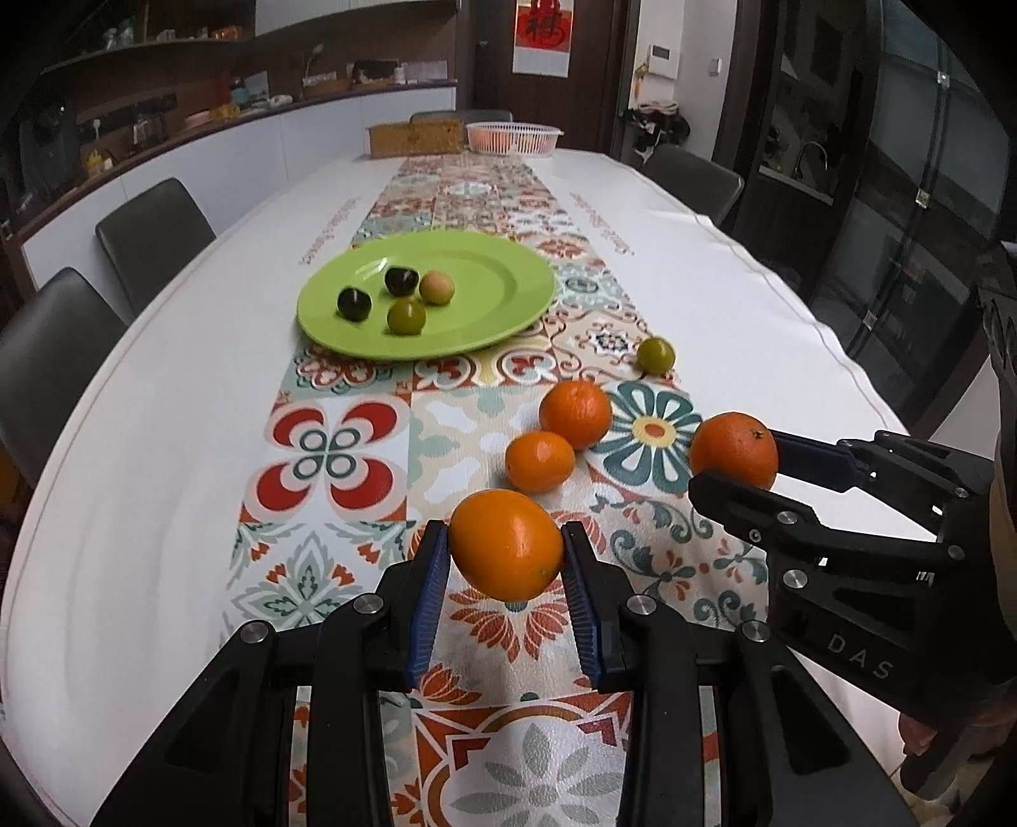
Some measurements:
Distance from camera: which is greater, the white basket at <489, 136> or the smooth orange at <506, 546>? The white basket.
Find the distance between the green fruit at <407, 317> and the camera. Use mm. About 259 mm.
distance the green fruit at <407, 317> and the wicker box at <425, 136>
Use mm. About 882 mm.
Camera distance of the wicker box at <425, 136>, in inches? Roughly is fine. About 31 in.
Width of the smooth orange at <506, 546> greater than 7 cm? No.
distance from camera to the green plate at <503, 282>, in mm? About 328 mm.
